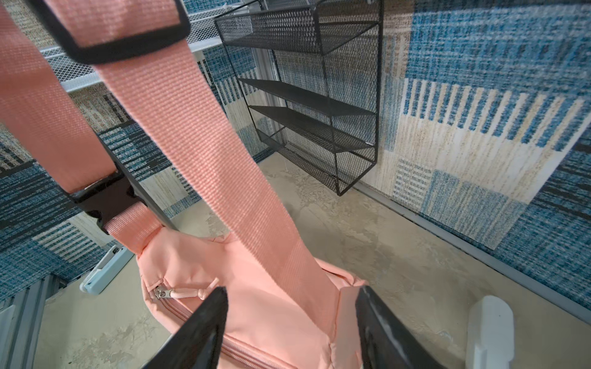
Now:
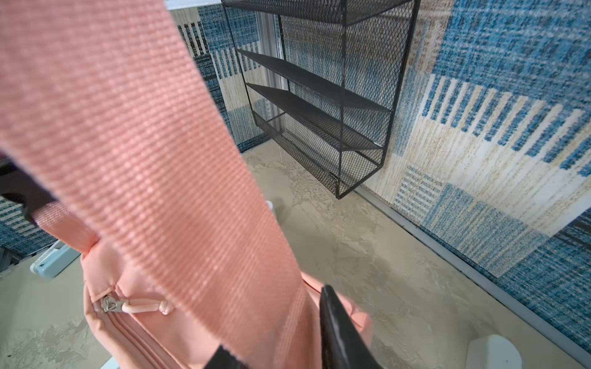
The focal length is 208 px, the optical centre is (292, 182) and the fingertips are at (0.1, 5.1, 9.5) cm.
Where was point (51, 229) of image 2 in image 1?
[117, 236]
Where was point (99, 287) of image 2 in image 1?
[152, 280]
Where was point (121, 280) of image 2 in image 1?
[167, 274]
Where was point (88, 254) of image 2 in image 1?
[141, 255]
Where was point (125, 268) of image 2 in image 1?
[169, 265]
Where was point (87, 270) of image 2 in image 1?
[142, 267]
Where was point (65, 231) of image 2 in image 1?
[125, 237]
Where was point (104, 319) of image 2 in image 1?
[158, 304]
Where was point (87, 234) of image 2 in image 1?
[140, 239]
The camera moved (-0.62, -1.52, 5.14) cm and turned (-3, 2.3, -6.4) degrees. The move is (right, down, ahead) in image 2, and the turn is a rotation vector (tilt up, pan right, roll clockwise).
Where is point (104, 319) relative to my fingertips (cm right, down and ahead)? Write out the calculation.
In image 1: (158, 304)
Lens distortion: small
Without the rotation = (158, 304) rotated by (3, -2.3, 6.4) degrees = (137, 277)
Shift in y = 277 - 319 = -42 px
Pixels from centre = 277 - 182 = 95 px
Depth = (focal length * move down - pixels from centre * move ahead) / shift = (208 * (-1.52) - 95 * 5.14) / (-42) = (-316.16 - 488.3) / (-42) = -804.46 / (-42) = 19.2 cm
Right of the camera ≈ -17.4 cm
Down from the camera ≈ 11.9 cm
From the fingertips = (right, down, depth) - fingertips = (-17.4, 11.9, 19.2) - (0.1, 5.1, 9.5) = (-17.5, 6.8, 9.7) cm
Between the fingers? no
